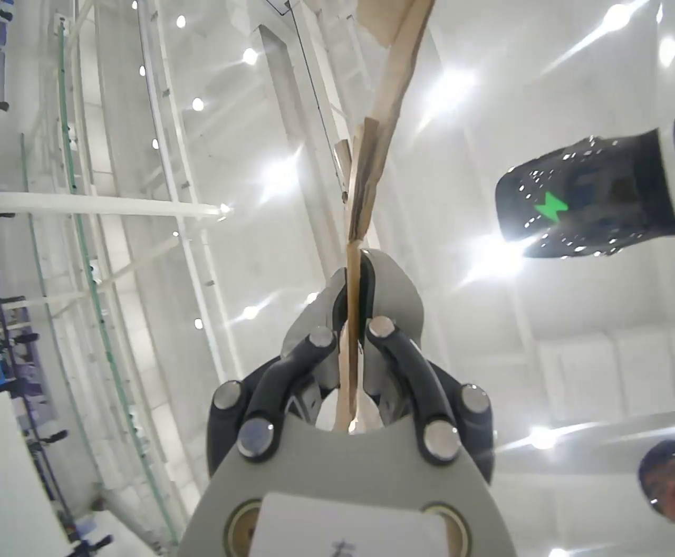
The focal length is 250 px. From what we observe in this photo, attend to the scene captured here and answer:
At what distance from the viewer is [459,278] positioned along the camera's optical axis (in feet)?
13.43

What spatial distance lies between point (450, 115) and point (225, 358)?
5231 millimetres

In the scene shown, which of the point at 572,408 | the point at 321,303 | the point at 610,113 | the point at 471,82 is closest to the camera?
the point at 321,303

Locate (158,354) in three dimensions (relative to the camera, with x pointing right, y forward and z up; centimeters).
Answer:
(-370.8, 467.2, -174.9)

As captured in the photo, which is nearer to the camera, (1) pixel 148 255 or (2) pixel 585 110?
(2) pixel 585 110

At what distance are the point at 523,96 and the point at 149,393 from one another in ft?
23.97

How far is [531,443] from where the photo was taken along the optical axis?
3.98m

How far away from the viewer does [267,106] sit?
4.05 metres

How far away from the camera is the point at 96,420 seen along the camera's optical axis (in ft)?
12.94

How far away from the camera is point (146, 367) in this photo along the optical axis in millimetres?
4443

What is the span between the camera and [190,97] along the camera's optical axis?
424.3 cm

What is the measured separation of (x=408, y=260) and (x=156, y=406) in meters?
5.44

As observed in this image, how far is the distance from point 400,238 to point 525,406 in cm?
341.5

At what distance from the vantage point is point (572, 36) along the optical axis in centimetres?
230.9

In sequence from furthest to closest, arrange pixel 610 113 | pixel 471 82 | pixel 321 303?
pixel 471 82, pixel 610 113, pixel 321 303

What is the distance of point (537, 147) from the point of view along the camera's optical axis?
289.6 centimetres

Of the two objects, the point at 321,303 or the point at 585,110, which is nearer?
the point at 321,303

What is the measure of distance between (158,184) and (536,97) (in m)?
5.73

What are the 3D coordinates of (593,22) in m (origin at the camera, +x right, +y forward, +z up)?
(2.376, 2.173, 2.363)

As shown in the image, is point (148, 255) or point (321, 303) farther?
point (148, 255)

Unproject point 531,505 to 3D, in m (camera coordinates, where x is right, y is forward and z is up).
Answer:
(2.890, 3.667, -3.817)

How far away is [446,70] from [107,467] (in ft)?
27.06

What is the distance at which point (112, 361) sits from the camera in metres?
4.10
